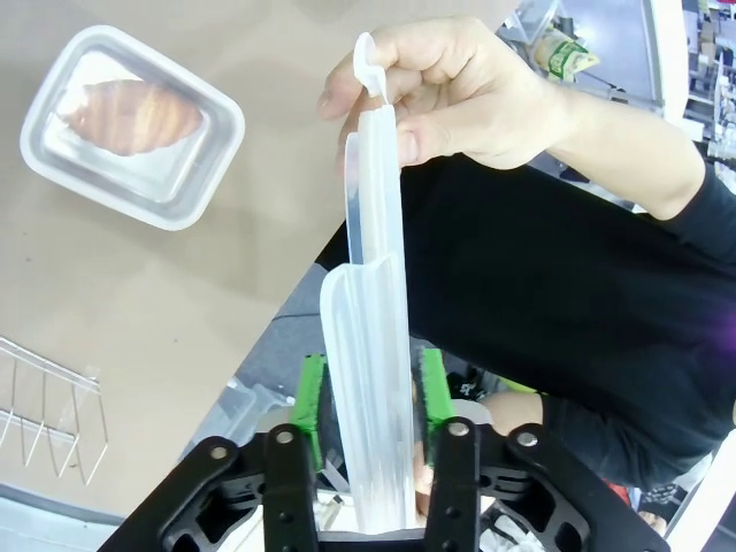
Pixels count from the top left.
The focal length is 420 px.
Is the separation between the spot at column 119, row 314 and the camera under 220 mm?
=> Nope.
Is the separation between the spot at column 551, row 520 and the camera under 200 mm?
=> Yep.
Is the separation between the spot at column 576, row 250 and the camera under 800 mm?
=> Yep.
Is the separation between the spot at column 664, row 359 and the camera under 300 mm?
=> Nope.
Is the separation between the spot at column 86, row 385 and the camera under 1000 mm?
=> Yep.
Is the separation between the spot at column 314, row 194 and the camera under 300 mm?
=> Nope.
